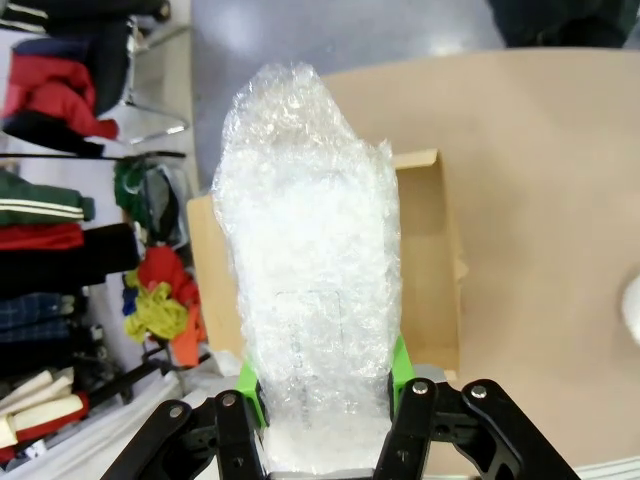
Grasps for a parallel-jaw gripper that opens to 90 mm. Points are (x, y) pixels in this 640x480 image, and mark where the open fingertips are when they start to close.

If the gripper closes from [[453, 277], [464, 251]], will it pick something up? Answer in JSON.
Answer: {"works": false, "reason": "finger_hits_object"}

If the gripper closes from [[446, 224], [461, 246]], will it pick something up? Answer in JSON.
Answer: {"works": false, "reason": "too_narrow"}

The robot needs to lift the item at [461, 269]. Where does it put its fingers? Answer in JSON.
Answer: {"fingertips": [[440, 236], [467, 233]]}

